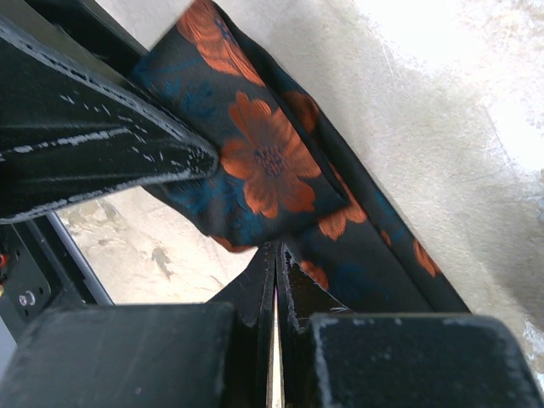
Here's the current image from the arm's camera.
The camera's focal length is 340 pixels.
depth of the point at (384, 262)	5.7 in
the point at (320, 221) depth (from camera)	5.9 in
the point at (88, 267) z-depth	10.5 in
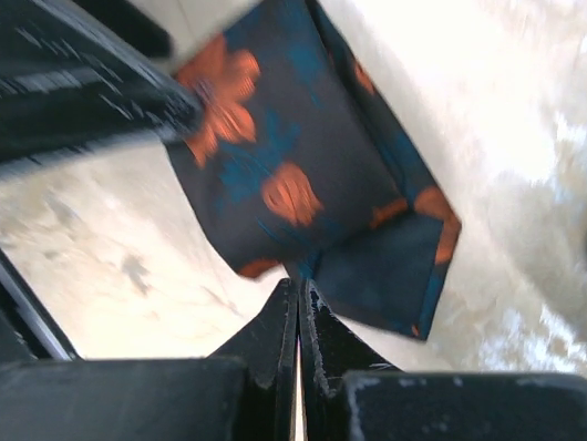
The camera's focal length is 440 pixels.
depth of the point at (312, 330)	3.8 in
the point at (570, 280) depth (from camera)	6.7 in
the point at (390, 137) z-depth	7.0 in
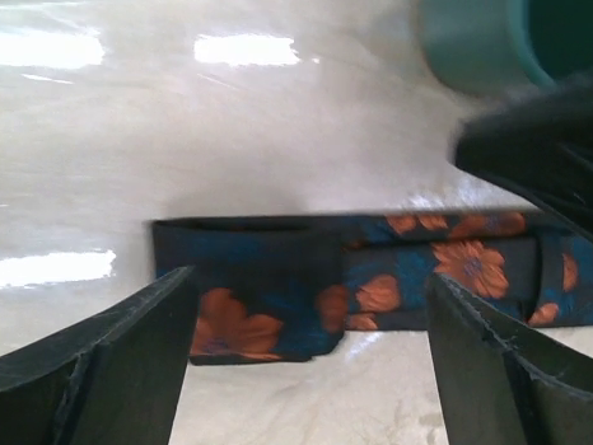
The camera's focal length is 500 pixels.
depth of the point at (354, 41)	8.6 in
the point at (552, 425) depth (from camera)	2.5 in
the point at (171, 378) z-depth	5.1 in
